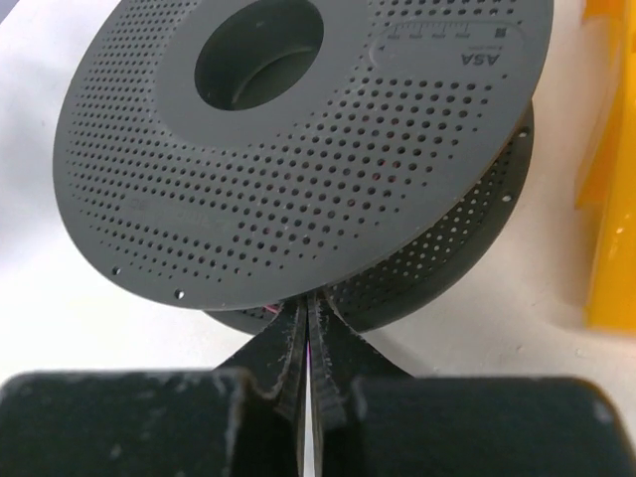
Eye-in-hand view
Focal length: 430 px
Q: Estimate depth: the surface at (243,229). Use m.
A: Estimated at 0.13 m.
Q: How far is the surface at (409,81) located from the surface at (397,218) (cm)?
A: Approximately 5 cm.
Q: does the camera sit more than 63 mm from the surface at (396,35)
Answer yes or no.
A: yes
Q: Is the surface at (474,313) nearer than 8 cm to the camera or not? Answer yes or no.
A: no
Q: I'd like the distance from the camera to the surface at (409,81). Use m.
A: Estimated at 0.13 m.
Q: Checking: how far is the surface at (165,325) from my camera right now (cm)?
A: About 21 cm from the camera.
